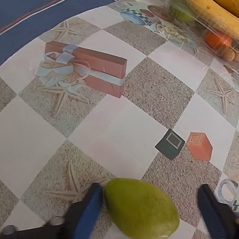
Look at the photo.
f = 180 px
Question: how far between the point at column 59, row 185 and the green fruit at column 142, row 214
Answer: 6.3 centimeters

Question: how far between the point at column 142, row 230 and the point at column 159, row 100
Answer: 11.3 centimeters

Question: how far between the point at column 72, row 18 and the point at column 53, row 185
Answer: 19.3 centimeters

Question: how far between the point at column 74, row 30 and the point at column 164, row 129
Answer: 15.2 centimeters

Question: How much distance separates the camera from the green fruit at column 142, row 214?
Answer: 8.8 centimeters

